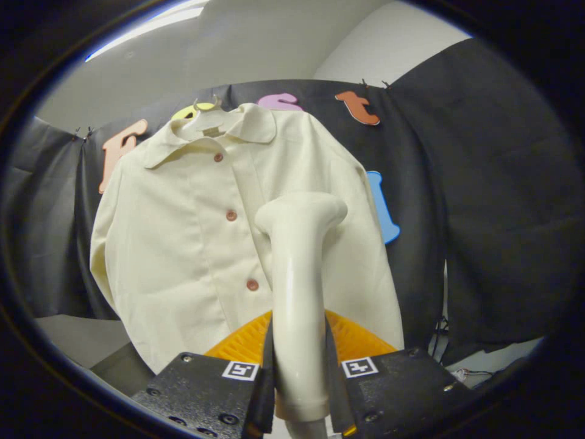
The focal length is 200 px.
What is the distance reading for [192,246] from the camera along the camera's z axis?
0.735 ft

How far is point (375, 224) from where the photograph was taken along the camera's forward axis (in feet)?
0.910

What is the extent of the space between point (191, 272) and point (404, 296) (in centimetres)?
69.8

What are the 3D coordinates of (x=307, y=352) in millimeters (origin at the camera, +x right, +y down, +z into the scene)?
(7, 86, 88)

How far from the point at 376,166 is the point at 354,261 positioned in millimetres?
602

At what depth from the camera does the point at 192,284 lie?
0.208 metres

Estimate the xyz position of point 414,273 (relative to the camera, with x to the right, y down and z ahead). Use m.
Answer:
(0.443, 0.223, 0.607)

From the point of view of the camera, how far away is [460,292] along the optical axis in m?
0.598

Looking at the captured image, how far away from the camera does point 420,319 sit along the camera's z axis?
597 mm

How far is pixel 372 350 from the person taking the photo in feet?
0.245

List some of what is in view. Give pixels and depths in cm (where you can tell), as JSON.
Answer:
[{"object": "cream garment steamer", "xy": [297, 286], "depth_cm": 12.0}, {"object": "cream shirt", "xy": [192, 244], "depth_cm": 22.5}, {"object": "hanger", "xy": [209, 119]}]

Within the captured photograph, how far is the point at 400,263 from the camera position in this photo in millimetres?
615

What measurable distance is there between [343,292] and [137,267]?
282 millimetres

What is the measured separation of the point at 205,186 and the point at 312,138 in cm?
19.9

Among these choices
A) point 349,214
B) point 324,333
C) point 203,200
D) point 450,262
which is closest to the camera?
point 324,333

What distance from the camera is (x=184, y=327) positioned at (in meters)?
0.186

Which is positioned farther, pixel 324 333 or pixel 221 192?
pixel 221 192

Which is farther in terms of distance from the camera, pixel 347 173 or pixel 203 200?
pixel 347 173
